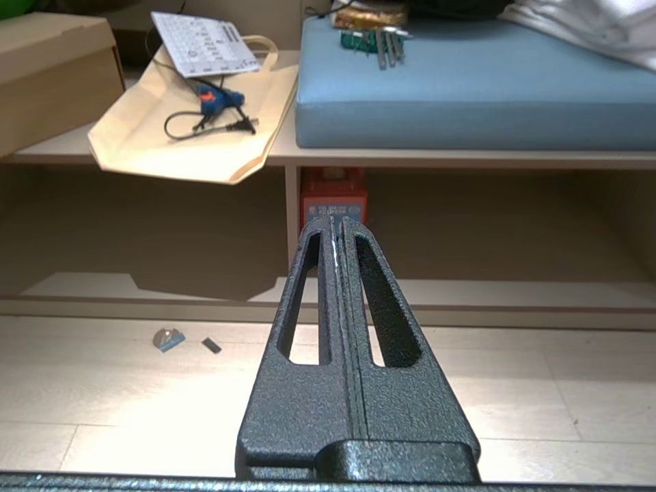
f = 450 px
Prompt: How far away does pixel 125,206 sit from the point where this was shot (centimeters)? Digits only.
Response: 110.9

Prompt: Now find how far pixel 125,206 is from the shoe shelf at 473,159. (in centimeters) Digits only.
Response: 84.9

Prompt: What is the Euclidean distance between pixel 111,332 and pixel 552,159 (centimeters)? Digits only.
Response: 88.7

